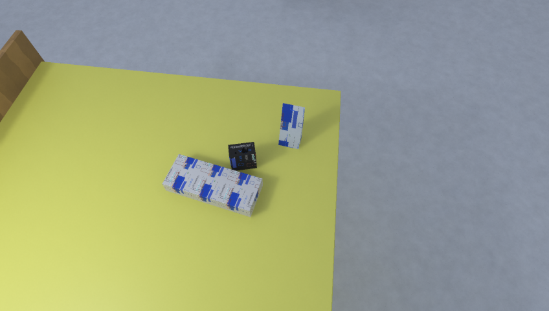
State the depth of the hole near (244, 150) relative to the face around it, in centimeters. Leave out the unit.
1.5

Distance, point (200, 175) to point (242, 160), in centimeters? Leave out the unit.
12.3

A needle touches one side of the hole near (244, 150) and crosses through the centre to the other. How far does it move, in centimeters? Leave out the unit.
2.0

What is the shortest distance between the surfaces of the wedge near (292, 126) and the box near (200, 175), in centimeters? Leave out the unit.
14.5

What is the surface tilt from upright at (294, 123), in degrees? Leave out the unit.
17

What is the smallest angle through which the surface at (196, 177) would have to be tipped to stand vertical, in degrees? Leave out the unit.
90

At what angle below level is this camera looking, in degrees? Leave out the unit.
58

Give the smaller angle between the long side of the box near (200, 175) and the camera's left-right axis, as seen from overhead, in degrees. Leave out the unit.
18

